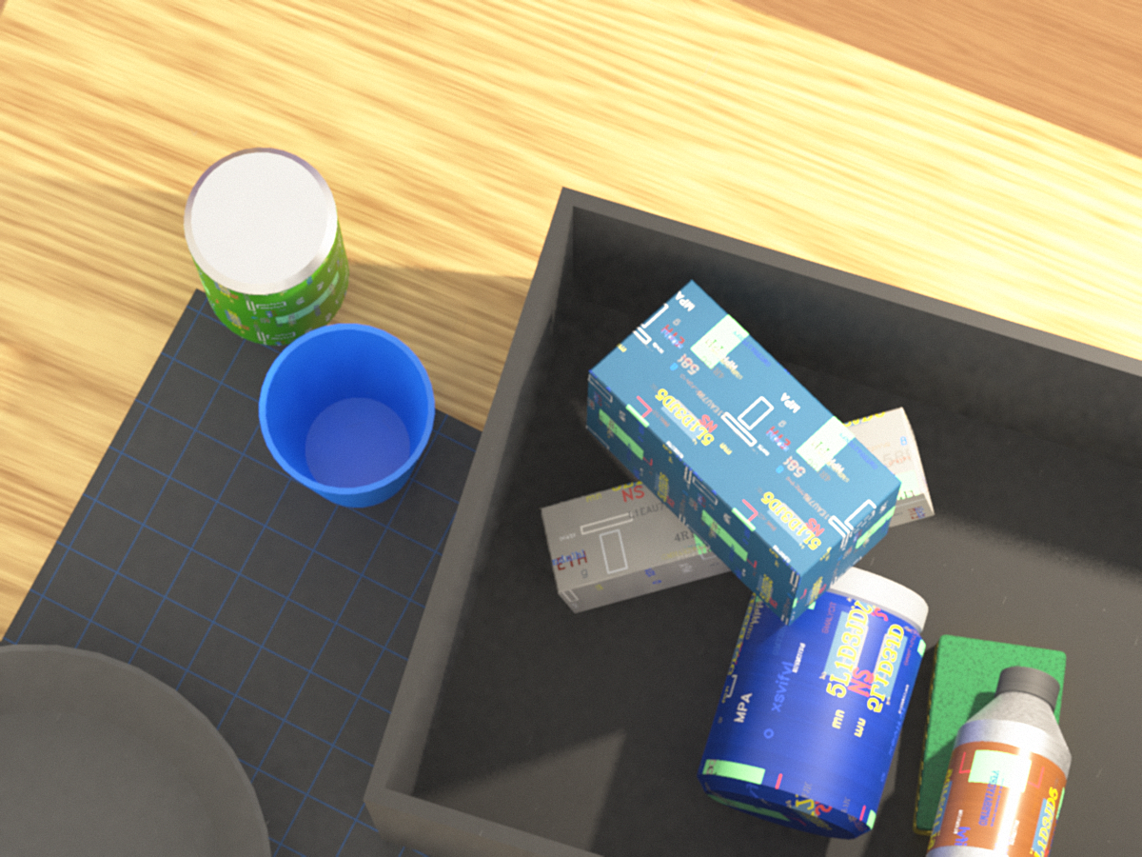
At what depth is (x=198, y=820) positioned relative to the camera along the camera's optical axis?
1766 mm

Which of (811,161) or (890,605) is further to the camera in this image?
(811,161)

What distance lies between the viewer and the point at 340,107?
1852mm

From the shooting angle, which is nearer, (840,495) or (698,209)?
(840,495)

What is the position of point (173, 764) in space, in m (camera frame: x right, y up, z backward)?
(-0.197, -0.166, -1.771)

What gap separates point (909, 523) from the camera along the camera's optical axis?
5.907 ft

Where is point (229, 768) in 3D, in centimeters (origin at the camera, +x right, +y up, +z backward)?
(-16.6, -16.5, -173.5)

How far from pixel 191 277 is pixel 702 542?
0.31 meters

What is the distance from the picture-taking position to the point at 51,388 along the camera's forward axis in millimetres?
1819

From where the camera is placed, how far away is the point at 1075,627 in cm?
178.9

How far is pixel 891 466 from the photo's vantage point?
5.604 feet

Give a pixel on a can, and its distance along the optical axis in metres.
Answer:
[267, 245], 1.721 metres

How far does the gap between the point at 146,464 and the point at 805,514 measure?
367mm

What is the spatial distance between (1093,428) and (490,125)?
1.148 feet

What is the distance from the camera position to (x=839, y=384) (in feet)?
5.96

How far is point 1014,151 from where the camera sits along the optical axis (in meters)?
1.85

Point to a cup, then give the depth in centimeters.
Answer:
(347, 412), 181.2 centimeters

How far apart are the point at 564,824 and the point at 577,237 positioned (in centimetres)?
29.2
